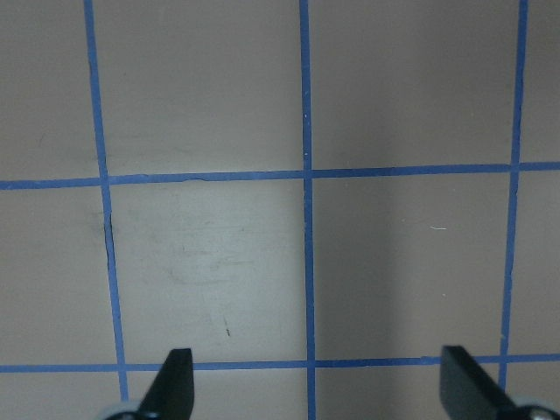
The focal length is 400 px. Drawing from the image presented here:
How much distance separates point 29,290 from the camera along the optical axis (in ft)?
1.641

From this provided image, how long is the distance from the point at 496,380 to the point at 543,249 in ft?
0.572

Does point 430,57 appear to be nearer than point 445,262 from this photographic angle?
Yes

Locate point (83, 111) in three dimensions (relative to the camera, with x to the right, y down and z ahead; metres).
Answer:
(-0.232, -0.113, 0.467)

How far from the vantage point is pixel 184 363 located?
0.133 m

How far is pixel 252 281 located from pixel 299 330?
8.6 cm

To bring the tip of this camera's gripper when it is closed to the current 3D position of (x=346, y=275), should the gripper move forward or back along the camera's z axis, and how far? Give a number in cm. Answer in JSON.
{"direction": "forward", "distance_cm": 33.1}

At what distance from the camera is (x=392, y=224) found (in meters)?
0.481

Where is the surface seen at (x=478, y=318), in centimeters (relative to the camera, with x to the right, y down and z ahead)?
(23.9, 13.4, 49.6)

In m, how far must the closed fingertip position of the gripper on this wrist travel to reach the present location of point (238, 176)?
0.336

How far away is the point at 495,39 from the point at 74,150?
19.54 inches

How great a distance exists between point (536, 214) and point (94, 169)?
52.4 centimetres

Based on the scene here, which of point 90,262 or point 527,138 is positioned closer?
point 527,138

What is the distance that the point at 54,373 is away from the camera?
51.7 cm

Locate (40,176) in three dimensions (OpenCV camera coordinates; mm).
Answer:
(-289, -39, 479)

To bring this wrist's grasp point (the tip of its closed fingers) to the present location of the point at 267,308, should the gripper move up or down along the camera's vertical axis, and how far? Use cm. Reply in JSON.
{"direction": "down", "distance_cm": 6.4}

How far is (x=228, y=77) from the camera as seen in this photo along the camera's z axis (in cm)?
46.0

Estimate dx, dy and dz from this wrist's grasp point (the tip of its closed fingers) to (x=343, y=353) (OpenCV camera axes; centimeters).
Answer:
(6.3, 12.3, 34.6)

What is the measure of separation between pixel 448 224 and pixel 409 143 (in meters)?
0.107

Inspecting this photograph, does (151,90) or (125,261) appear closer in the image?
(151,90)

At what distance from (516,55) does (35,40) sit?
543 mm

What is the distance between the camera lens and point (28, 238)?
0.491 meters

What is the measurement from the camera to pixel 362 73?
45.7 centimetres

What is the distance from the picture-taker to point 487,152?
1.532 ft

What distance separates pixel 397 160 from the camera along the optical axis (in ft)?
1.543
